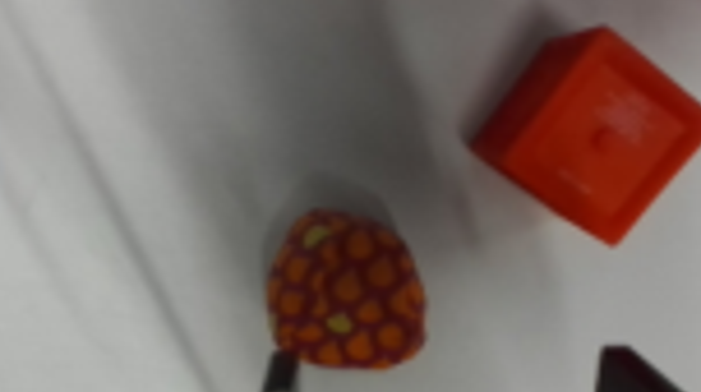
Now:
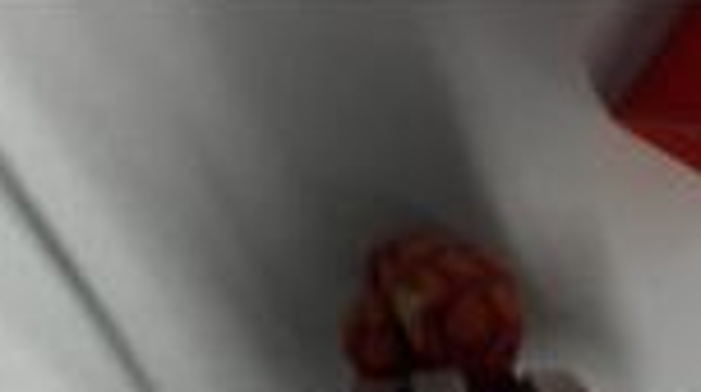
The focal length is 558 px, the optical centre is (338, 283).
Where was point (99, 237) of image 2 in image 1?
[136, 192]
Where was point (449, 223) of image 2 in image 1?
[365, 204]
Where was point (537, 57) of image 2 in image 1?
[425, 105]
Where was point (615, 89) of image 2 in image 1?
[473, 130]
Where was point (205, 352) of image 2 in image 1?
[199, 275]
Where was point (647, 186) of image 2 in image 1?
[490, 193]
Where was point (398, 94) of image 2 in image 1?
[338, 119]
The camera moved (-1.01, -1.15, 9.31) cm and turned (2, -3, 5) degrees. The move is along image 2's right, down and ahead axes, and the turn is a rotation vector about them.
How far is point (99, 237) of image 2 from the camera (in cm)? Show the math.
Same point in image 1: (136, 192)
Lens distortion: small
Corrected for the turn = (136, 192) rotated by (-2, 3, -5) degrees = (163, 230)
Parallax in x = 163 - 99 = 64 px
Pixels from centre = 163 - 338 = -175 px
Depth = (focal length * move right - pixels from centre * move ahead) / parallax = (558 * (-1.01) - (-175) * 9.31) / 64 = (-563.58 - (-1629.25)) / 64 = 1065.67 / 64 = 16.7 cm
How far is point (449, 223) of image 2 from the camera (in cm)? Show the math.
Same point in image 1: (365, 204)
Lens distortion: small
Corrected for the turn = (365, 204) rotated by (-2, 3, -5) degrees = (388, 220)
Parallax in x = 388 - 449 = -61 px
Pixels from centre = 388 - 338 = 50 px
Depth = (focal length * move right - pixels from centre * move ahead) / parallax = (558 * (-1.01) - 50 * 9.31) / (-61) = (-563.58 - 465.5) / (-61) = -1029.08 / (-61) = 16.9 cm
